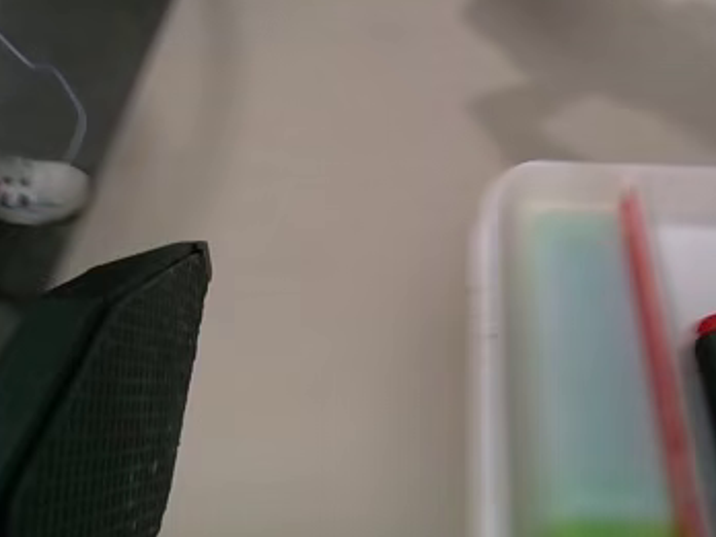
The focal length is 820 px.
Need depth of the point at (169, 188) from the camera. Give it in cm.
About 24.8cm from the camera.
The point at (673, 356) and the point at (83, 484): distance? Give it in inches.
They're about 6.4in apart.
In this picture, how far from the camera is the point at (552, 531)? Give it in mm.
Somewhere near 170mm.
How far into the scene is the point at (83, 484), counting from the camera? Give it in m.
0.068m from the camera.
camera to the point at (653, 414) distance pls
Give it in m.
I'd estimate 0.185m.
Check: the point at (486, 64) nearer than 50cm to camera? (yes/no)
Yes.
